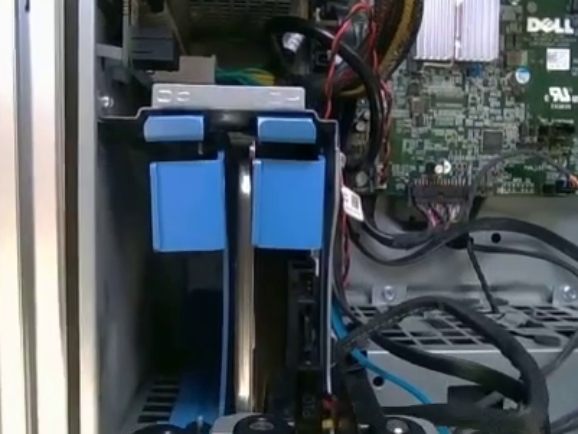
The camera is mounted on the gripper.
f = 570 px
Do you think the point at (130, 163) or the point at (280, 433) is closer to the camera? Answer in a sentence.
That would be the point at (280, 433).
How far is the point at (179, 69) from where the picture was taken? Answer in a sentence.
I'd estimate 8.1in.
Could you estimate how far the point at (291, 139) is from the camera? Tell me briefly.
Looks like 6.5in.
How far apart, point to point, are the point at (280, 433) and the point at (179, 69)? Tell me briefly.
Close to 5.6in.
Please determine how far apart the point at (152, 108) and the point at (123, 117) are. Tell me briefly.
Just about 0.3in.
